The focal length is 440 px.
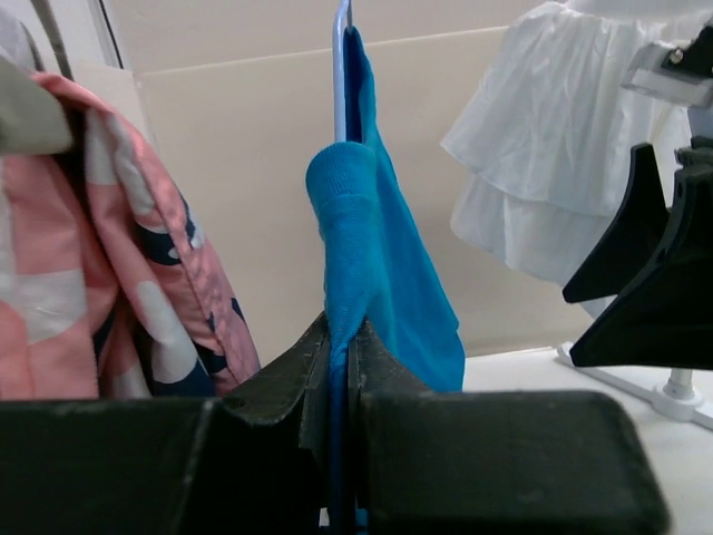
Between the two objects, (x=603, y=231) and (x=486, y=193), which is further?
(x=486, y=193)

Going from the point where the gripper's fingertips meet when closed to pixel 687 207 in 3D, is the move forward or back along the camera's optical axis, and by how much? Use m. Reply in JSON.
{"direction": "forward", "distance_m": 0.045}

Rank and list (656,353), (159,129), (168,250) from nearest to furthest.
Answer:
(168,250), (656,353), (159,129)

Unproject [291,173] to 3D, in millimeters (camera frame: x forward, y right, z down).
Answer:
(719, -113, -166)

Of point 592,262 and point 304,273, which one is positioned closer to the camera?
point 592,262

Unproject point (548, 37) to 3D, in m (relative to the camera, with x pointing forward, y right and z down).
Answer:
(0.439, 0.192, -0.240)

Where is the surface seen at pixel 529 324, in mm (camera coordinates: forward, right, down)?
(826, 323, 97)

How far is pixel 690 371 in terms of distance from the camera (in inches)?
23.12

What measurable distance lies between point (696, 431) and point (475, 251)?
1.316 ft

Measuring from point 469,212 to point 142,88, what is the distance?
53.9 centimetres

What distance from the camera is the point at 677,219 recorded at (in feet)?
0.65

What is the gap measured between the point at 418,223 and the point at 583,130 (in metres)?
0.34

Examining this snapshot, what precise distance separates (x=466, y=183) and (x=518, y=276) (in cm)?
32.2

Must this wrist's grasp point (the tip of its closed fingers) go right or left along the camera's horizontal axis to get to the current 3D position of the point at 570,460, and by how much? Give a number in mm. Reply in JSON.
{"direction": "right", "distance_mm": 21}

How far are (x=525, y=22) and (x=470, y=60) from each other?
24.1cm

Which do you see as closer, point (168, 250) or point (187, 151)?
point (168, 250)

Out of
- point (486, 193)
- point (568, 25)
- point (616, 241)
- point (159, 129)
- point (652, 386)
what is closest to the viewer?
point (616, 241)

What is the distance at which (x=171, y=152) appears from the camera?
2.311 feet

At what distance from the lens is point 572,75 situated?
1.436 feet

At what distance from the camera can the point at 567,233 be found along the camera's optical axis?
48.0cm

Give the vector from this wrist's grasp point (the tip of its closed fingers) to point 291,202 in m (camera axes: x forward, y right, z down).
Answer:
(0.585, -0.109, -0.137)

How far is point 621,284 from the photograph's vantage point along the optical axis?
1.033 ft

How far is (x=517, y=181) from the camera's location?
481 mm

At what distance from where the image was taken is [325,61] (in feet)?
2.20

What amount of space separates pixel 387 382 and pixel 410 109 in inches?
26.48

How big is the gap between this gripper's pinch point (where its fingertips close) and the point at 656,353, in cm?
18.5

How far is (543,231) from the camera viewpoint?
489 millimetres
